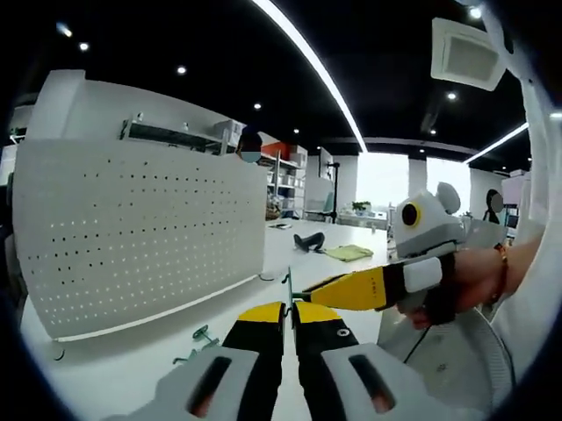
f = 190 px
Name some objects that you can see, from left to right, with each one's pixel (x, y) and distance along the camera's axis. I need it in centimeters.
- metal shelf: [174, 141], 235.3 cm
- yellow-green cloth: [350, 253], 91.5 cm
- green potted plant: [358, 208], 393.9 cm

